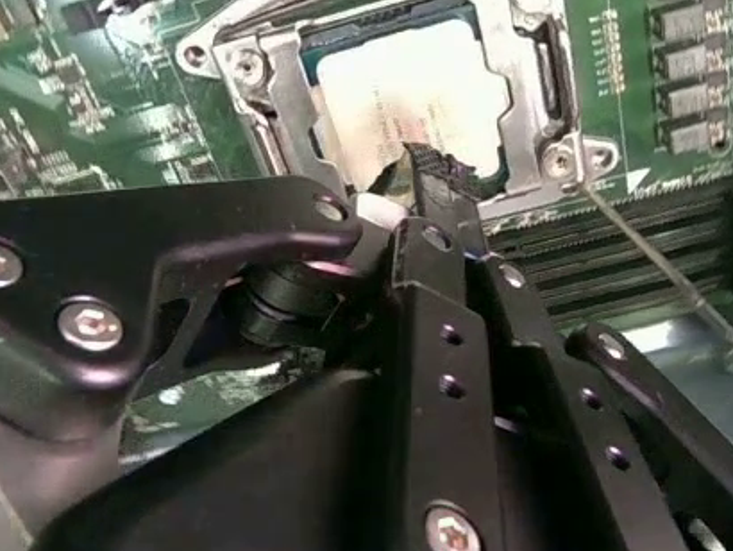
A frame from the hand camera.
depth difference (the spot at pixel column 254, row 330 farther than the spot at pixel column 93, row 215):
1.0in.
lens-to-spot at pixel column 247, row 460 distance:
2.7in.
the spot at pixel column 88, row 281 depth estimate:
2.9in.
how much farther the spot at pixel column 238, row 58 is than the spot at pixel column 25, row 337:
4.1in.
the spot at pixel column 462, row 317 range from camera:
3.9in.
